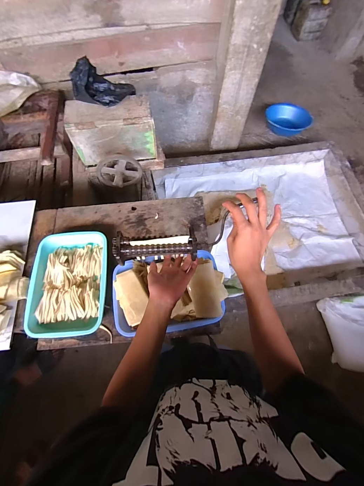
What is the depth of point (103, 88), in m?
0.874
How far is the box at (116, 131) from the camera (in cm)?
102.4
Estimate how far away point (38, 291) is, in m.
0.681
